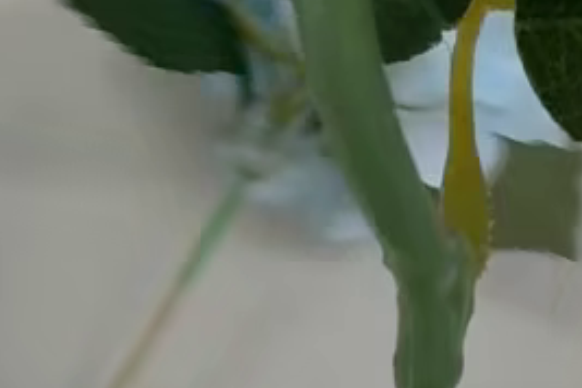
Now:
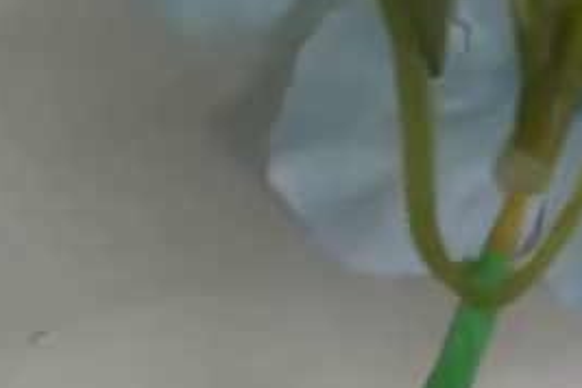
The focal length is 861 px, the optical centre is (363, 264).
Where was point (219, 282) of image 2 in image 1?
[177, 177]
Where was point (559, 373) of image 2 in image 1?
[285, 249]
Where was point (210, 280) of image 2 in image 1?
[174, 176]
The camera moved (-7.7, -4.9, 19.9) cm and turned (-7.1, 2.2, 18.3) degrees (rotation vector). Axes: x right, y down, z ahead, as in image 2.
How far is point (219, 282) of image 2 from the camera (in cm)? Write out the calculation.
In image 1: (177, 177)
Lens distortion: small
Corrected for the turn = (177, 177) rotated by (7.1, -2.2, -18.3) degrees = (104, 138)
Shift in y = 138 − 282 = -144 px
Pixels from centre = 138 − 264 = -126 px
Depth = (focal length × move down − pixels from centre × move ahead) ÷ shift = (861 × (-4.9) − (-126) × 19.9) ÷ (-144) = (-4218.9 − (-2507.4)) ÷ (-144) = -1711.5 ÷ (-144) = 11.9 cm
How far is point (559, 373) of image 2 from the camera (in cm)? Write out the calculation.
In image 1: (285, 249)
Lens distortion: small
Corrected for the turn = (285, 249) rotated by (7.1, -2.2, -18.3) degrees = (233, 174)
Shift in x = 233 − 559 = -326 px
Pixels from centre = 233 − 363 = -130 px
Depth = (focal length × move right − pixels from centre × move ahead) ÷ shift = (861 × (-7.7) − (-130) × 19.9) ÷ (-326) = (-6629.7 − (-2587)) ÷ (-326) = -4042.7 ÷ (-326) = 12.4 cm
